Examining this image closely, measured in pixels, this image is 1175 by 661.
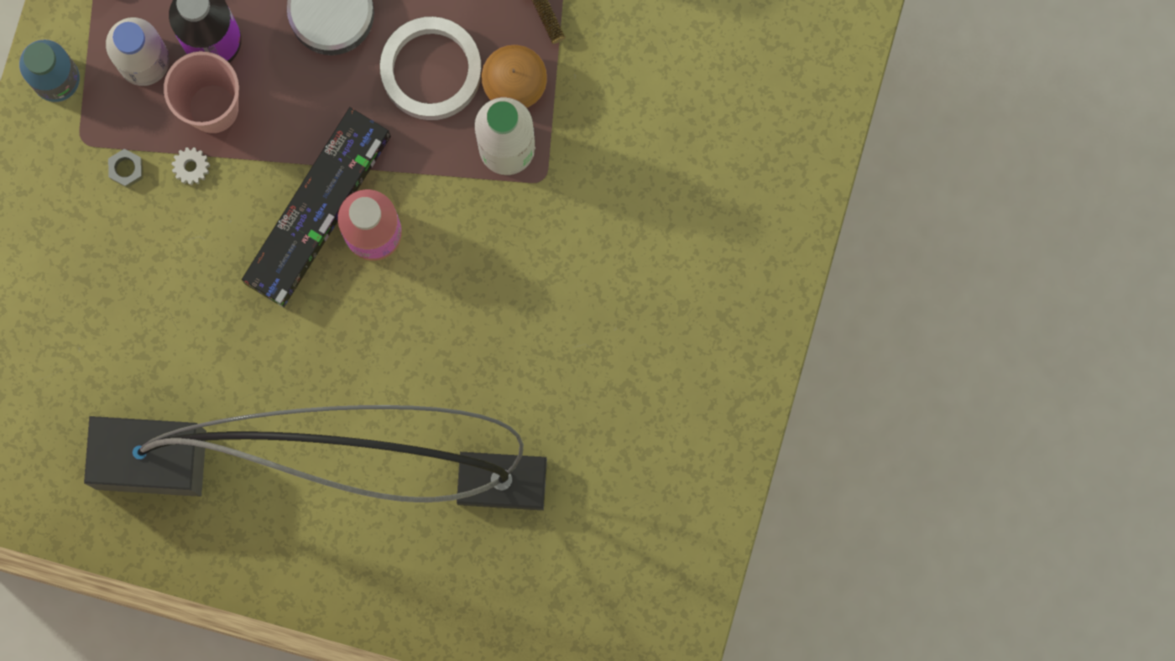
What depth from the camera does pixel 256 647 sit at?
4.213 meters

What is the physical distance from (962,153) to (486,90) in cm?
96.4

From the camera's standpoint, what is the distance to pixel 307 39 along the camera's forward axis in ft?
11.491

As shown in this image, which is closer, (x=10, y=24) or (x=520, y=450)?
(x=520, y=450)

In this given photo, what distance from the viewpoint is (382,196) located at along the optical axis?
342.4cm

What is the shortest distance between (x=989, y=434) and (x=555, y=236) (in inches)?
36.03

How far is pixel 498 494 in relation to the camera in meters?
3.451

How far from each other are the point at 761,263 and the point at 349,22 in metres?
0.474

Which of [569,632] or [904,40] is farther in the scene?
[904,40]

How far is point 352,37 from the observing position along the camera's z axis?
3.502m

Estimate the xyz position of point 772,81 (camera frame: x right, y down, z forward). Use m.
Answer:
(0.185, -0.249, 3.533)

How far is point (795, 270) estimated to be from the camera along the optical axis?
351.1 cm

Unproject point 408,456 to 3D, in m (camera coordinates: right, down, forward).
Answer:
(-0.177, 0.125, 3.490)

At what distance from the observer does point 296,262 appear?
347.3 centimetres

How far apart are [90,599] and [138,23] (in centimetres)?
100.4

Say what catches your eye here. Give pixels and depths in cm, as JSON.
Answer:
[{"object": "bottle", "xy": [505, 136], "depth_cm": 337.4}, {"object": "cup", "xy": [203, 91], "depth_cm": 352.8}]

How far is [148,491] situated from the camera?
346.4 centimetres
